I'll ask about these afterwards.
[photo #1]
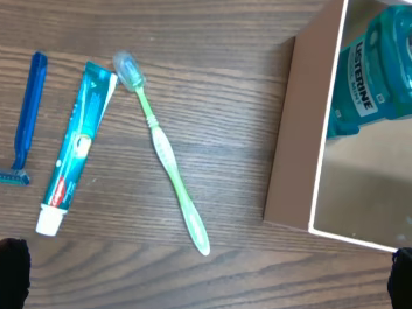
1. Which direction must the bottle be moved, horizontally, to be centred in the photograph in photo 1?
Left.
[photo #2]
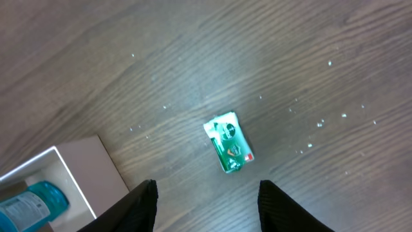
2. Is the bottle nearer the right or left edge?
Left.
